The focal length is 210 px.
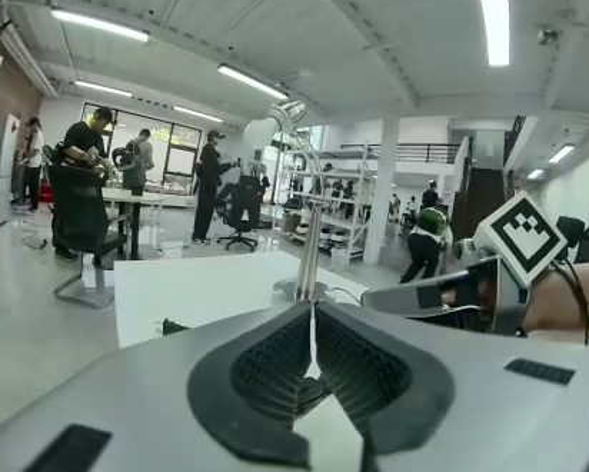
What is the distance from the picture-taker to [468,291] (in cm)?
15.6

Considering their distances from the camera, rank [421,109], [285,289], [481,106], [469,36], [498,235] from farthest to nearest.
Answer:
[421,109] > [481,106] > [469,36] > [285,289] > [498,235]

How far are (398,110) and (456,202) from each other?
262.1cm

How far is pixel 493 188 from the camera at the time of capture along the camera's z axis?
4.82 metres

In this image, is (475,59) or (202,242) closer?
(475,59)

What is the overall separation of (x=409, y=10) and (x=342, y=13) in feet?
2.20

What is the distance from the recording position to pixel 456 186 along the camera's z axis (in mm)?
4279

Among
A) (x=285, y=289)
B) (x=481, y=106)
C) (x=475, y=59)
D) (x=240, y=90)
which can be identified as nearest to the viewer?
(x=285, y=289)

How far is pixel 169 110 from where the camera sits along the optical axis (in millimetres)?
4261

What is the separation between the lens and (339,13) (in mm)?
1258

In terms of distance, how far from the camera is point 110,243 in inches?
53.88

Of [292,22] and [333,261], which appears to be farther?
[333,261]

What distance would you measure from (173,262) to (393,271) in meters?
3.35

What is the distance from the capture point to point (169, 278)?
1.659ft

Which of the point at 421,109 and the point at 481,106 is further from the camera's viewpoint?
the point at 421,109

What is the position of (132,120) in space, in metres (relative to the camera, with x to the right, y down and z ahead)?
(-3.901, -2.543, 4.004)

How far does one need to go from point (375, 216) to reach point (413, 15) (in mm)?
2785

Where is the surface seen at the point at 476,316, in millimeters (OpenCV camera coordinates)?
(157, 77, 152)

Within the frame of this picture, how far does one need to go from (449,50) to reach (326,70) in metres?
1.69

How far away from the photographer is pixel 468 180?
532.9 cm

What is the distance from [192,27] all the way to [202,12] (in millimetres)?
366

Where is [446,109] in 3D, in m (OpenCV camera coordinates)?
(2.286, -1.834, 2.423)

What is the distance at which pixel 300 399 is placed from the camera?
0.21 metres
